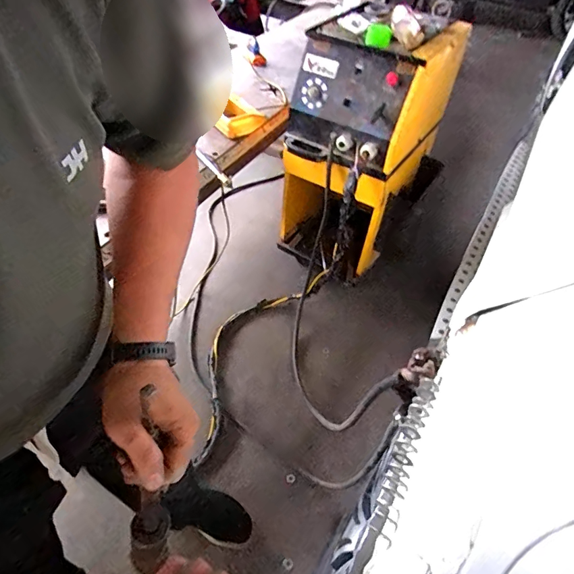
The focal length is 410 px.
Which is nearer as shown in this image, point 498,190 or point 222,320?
point 222,320

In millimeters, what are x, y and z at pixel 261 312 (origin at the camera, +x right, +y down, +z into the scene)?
(-101, 103, 1649)

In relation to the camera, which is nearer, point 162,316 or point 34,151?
point 34,151

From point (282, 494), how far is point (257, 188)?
1.217 metres

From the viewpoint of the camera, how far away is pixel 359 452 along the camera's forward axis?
49.44 inches

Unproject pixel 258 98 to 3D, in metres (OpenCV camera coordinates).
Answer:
(-0.122, -0.819, 1.808)

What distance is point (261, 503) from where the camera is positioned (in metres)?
1.186

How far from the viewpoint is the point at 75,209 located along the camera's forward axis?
268 millimetres

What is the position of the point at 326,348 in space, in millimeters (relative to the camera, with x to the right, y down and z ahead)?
(148, 231, 1553)

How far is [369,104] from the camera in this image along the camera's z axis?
49.05 inches

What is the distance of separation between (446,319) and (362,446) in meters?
0.464

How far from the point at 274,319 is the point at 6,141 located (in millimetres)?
1428

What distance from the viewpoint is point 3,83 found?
0.617 feet

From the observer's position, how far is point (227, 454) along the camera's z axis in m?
1.289

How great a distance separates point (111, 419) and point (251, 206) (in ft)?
5.159

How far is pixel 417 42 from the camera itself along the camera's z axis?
1254mm

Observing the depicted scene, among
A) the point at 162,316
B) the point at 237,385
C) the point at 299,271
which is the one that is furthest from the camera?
the point at 299,271

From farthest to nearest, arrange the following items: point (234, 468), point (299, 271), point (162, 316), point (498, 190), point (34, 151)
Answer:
point (498, 190), point (299, 271), point (234, 468), point (162, 316), point (34, 151)

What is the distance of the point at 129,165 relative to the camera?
392 mm

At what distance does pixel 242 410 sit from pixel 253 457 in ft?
0.541

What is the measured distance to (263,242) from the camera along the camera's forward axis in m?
1.836

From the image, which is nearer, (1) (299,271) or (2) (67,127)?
(2) (67,127)

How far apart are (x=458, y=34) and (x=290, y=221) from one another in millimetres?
860
